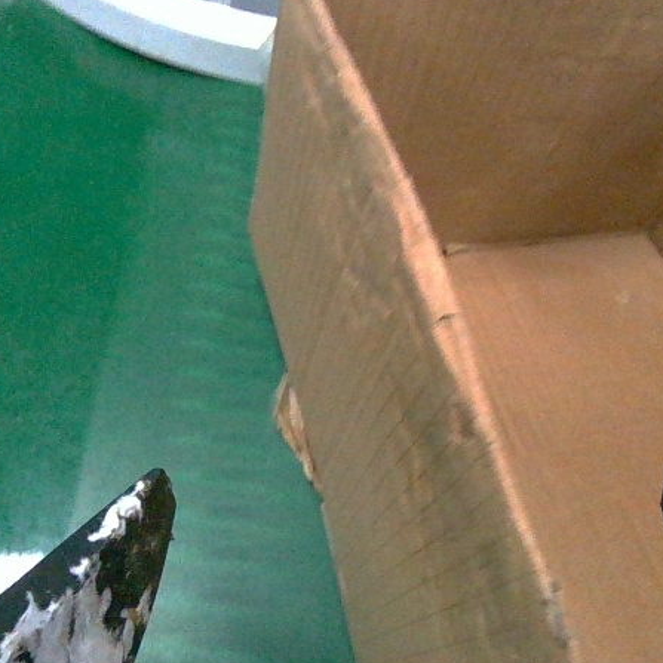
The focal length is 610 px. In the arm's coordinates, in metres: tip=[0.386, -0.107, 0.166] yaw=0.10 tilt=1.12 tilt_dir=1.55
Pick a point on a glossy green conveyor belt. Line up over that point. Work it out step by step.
Glossy green conveyor belt: at (82, 337)
Spot straight below the gripper: (296, 651)
Offset right in the image ≈ -0.128 m
Offset up in the image ≈ 0.159 m
Image right, in the arm's axes = (cos(yaw), sin(yaw)) = (cos(0.10), sin(0.10)) = (0.995, 0.100)
Image up, in the arm's axes = (-sin(yaw), cos(yaw)) = (-0.100, 0.995)
Move = offset right * image right + offset up * image up = -0.128 * (0.995, 0.100) + 0.159 * (-0.100, 0.995) = (-0.143, 0.145) m
New position = tip + move = (0.386, -0.107) + (-0.143, 0.145) = (0.243, 0.038) m
Distance to move = sqrt((-0.143)^2 + 0.145^2) = 0.204 m
Lined up already (within 0.02 m)? 0.204 >= 0.02, so no
